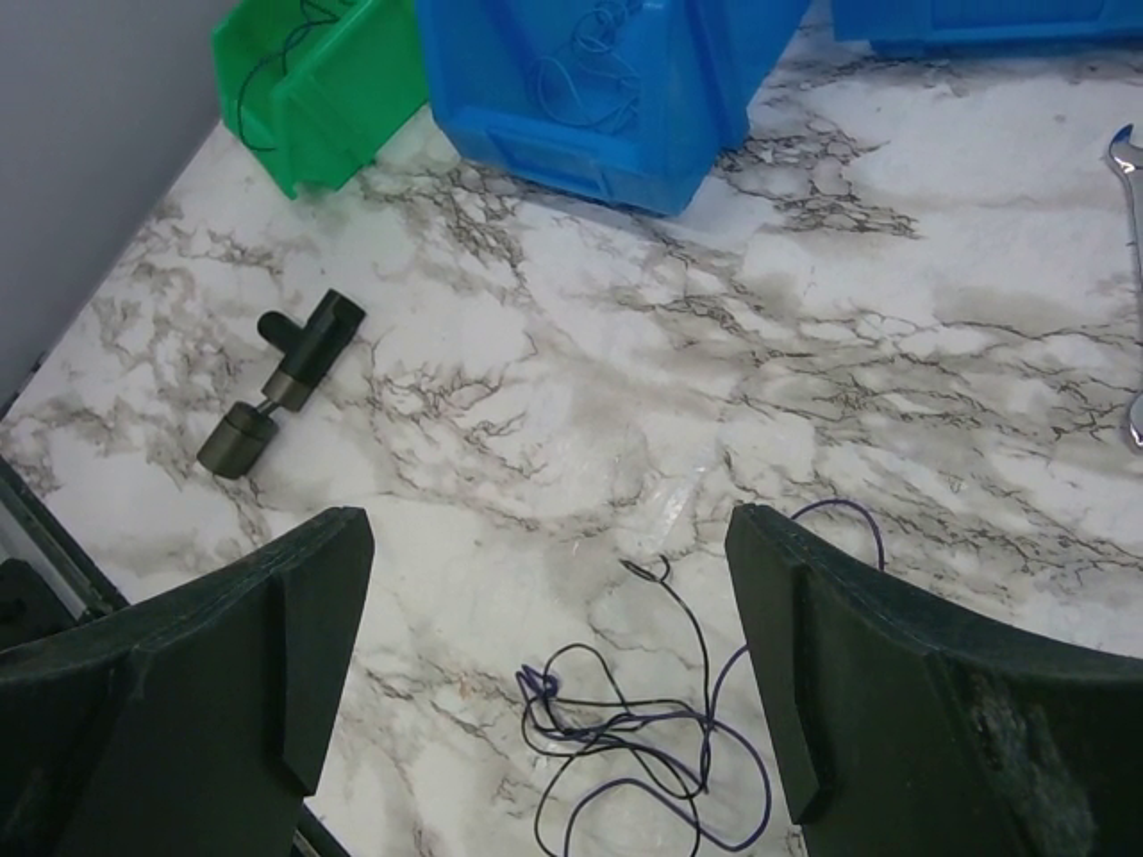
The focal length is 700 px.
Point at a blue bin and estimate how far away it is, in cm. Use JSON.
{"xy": [600, 99], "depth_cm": 41.8}
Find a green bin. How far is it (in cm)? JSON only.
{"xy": [324, 75], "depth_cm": 42.3}
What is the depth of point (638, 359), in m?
0.35
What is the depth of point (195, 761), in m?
0.08
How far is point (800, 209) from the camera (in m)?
0.35
